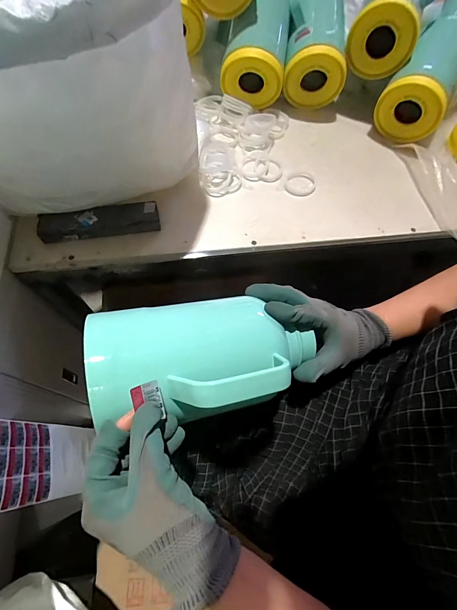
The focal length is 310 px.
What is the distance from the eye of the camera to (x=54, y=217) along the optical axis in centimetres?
52.3

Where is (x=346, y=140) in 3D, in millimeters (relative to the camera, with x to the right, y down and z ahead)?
(289, -405, 754)

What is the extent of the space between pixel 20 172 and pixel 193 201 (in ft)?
1.053

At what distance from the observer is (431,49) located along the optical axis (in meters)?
0.738

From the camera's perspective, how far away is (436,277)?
17.72 inches

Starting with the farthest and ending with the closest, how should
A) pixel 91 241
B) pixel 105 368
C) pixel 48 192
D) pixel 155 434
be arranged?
pixel 91 241 > pixel 48 192 > pixel 105 368 > pixel 155 434

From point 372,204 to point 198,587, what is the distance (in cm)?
69.1

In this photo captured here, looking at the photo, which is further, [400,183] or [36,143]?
[400,183]

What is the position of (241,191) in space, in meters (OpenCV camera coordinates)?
(0.028, -0.237, 0.638)

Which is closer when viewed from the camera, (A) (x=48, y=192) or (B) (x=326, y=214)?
(A) (x=48, y=192)

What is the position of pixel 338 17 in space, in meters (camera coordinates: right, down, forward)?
(0.381, -0.995, 1.061)

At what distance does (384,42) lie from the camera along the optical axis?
31.20 inches

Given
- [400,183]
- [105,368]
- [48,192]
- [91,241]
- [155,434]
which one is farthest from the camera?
[400,183]

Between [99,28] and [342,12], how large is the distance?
123.2cm

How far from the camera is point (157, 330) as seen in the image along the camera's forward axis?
340 mm

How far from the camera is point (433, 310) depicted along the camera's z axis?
1.333 feet

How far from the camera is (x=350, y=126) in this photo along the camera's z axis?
0.792 m

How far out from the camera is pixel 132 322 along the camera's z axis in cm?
33.8

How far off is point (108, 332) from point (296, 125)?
732 millimetres

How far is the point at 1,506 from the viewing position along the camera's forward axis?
0.380 metres

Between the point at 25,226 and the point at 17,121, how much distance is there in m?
0.249

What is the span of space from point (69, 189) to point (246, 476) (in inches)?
20.21

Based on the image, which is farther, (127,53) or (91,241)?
(91,241)
